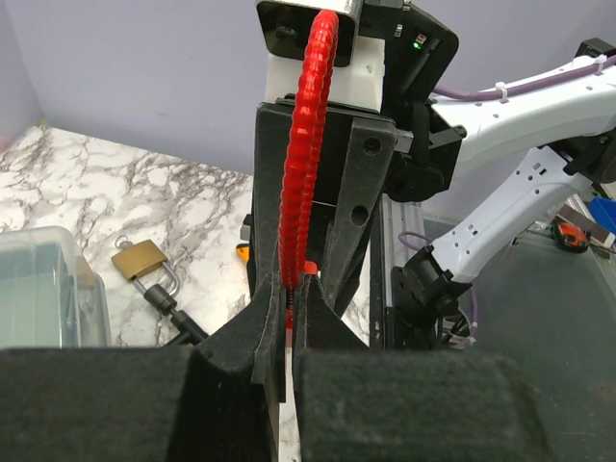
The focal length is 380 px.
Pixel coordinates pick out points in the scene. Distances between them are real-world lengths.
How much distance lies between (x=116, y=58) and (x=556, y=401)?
0.95m

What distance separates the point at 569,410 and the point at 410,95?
589 millimetres

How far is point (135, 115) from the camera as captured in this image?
2.513ft

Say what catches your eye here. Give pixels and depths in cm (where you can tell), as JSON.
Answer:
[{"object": "red ribbed cable", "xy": [303, 153]}, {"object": "small brass padlock", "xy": [139, 257], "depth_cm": 58.3}]

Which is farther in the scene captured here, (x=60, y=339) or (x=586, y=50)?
(x=586, y=50)

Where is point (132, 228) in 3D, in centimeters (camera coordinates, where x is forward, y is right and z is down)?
(63.9, -30.5, -1.2)

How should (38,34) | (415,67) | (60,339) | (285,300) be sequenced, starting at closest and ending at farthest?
(285,300)
(415,67)
(60,339)
(38,34)

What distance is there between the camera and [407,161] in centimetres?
28.3

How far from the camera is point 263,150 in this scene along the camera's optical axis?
179 mm

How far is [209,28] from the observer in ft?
2.08

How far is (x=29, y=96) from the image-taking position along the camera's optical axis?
73.9 cm

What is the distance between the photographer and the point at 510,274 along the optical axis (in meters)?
0.76

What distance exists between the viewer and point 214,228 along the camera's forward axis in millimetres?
679

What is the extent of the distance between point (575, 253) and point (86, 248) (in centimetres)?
99.4

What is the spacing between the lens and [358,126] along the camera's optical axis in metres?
0.17

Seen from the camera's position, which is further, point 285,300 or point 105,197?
point 105,197

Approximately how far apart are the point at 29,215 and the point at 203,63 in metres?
0.39

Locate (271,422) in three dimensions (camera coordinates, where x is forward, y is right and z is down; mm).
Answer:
(79, -8, 39)
